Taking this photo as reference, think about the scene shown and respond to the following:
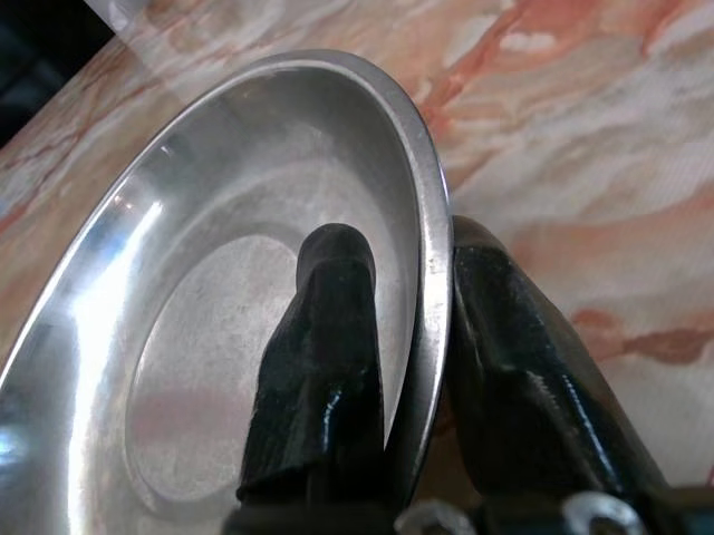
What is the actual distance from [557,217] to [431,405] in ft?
0.292

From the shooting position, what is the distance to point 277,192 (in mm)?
174

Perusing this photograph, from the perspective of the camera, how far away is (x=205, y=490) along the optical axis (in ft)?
0.435

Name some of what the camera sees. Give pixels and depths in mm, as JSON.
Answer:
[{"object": "plate", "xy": [222, 336], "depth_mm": 161}]

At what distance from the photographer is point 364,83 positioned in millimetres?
120

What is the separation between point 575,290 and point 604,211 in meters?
0.027

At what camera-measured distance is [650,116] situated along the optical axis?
13.6 centimetres

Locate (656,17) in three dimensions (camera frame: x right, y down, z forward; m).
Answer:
(0.105, -0.085, 0.156)

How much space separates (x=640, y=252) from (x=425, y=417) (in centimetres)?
8.3

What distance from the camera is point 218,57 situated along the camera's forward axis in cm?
39.6

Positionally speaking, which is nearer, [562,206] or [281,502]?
[281,502]

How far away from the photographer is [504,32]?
0.645 ft

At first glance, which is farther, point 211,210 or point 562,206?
point 211,210

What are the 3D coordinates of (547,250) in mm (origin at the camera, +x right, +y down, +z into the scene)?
(54, -3, 128)

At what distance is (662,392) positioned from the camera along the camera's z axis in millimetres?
94

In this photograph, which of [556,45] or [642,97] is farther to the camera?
[556,45]

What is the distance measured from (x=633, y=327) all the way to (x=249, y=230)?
133mm

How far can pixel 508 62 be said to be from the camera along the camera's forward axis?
0.184 m
